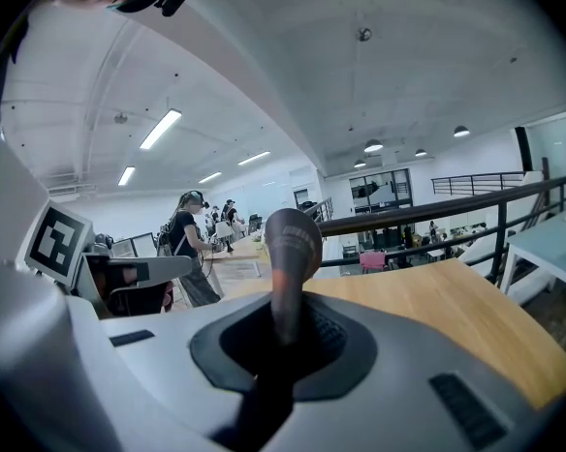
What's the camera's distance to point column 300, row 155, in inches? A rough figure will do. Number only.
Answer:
185
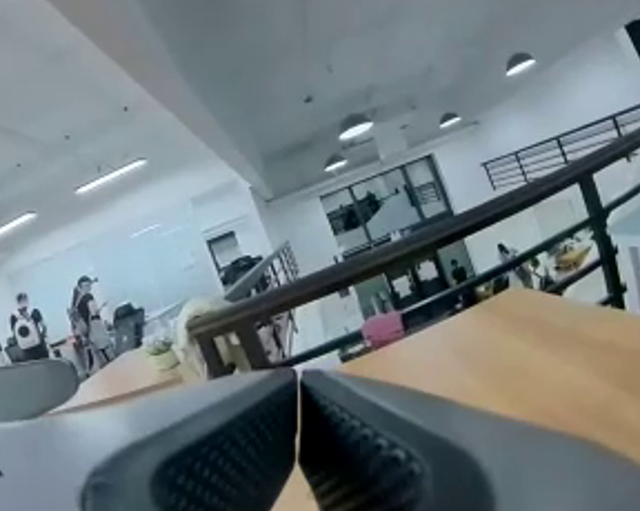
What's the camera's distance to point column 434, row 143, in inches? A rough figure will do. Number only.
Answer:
278
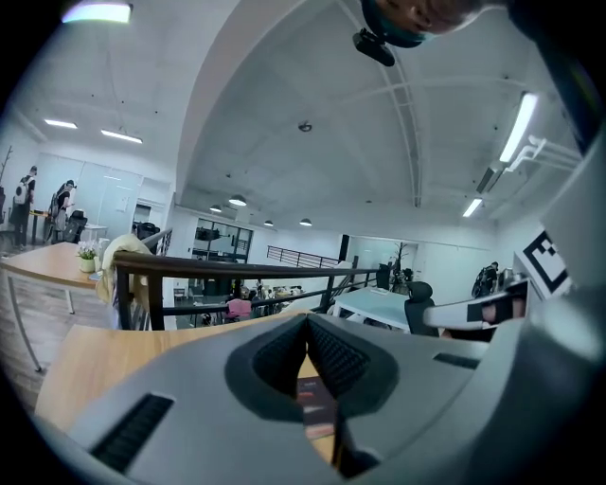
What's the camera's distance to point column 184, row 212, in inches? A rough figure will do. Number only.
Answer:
194
